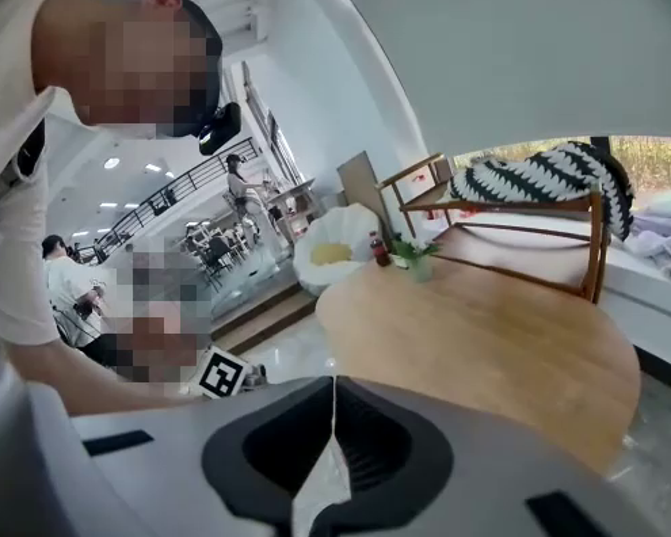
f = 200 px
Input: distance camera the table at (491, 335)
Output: 1.2 feet
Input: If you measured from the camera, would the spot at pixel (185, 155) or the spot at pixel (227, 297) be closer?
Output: The spot at pixel (227, 297)
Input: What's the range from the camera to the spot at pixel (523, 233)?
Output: 2.0 feet
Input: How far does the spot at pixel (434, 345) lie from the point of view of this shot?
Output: 1.4 feet
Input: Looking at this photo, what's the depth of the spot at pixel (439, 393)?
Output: 1.0 feet
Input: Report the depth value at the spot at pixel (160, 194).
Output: 19.1 feet
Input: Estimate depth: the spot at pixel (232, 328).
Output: 6.2 feet
